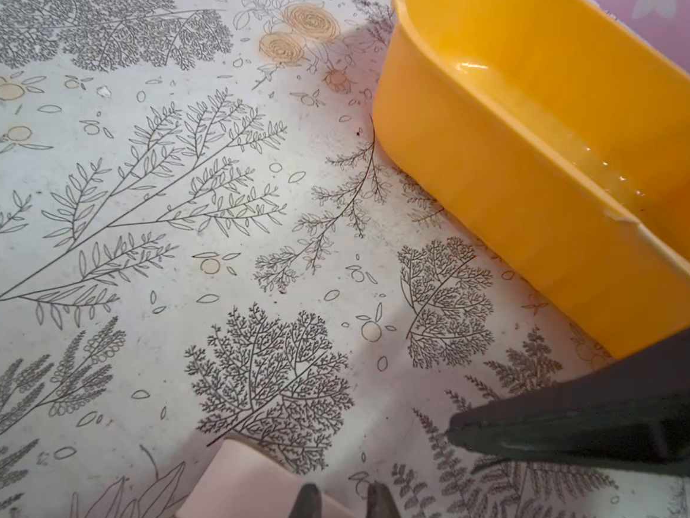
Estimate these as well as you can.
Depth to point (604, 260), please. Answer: Close to 16.6 centimeters.
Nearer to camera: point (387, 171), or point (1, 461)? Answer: Going with point (1, 461).
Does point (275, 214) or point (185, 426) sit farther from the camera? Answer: Point (275, 214) is further away.
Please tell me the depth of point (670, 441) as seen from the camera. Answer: Approximately 10.7 centimeters.
